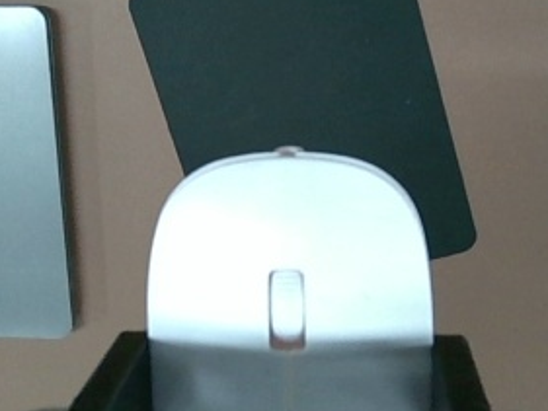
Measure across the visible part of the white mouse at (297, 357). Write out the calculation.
Actual size: about 5.4 cm
Edge pixels: (153, 360), (430, 356)
Size in pixels = sqrt((430 - 153)^2 + (360 - 356)^2) = 277 px
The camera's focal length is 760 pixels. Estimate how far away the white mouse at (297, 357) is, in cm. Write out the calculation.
Depth = focal length * actual size / size in pixels = 760 * 5.4 / 277 = 14.8 cm
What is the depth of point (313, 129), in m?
0.456
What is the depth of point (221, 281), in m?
0.144
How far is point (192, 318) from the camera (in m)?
0.145
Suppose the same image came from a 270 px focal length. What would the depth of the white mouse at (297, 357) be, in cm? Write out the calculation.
Depth = focal length * actual size / size in pixels = 270 * 5.4 / 277 = 5.3 cm
